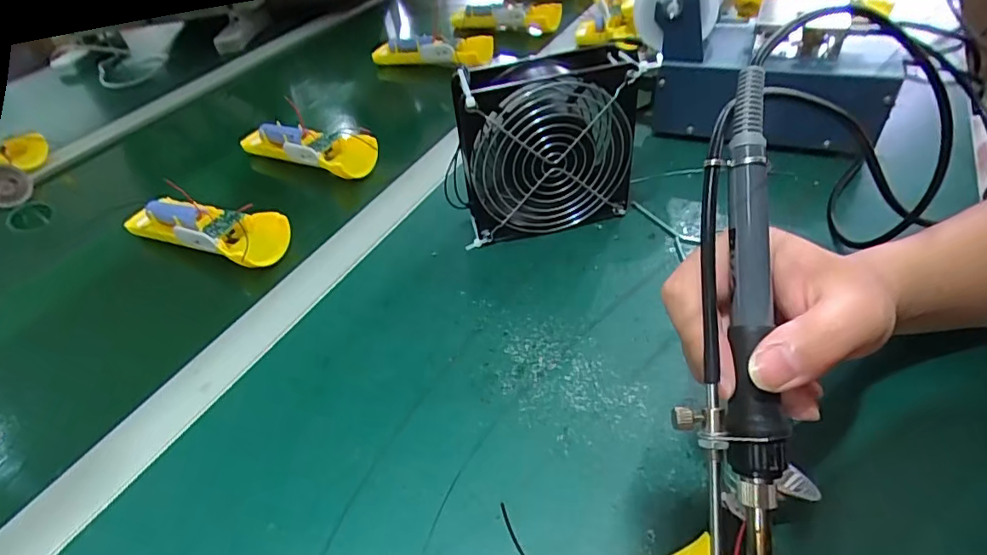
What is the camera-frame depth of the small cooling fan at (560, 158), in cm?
37.9
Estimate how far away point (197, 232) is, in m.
0.429
